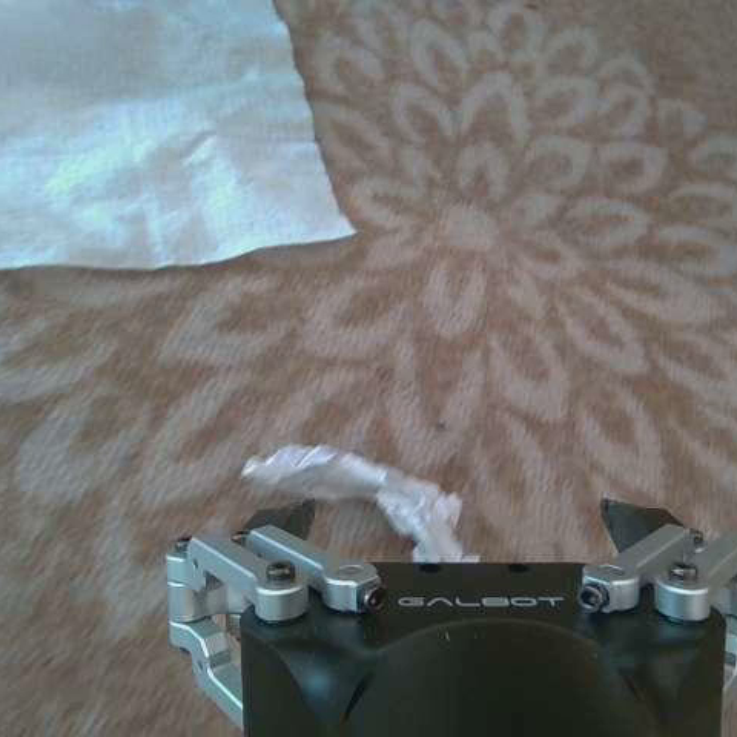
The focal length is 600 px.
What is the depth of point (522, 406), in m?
0.280
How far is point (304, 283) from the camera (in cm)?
28.3
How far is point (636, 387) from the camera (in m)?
0.300
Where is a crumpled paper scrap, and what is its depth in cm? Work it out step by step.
Location: (358, 489)
Edge pixels: (275, 451), (456, 536)
Apparent size = sqrt((456 - 275)**2 + (536 - 451)**2) = 200 px
True size ~ 8.0 cm
Distance from the camera = focal length * true size / apparent size = 600 * 8.0 / 200 = 24.0 cm
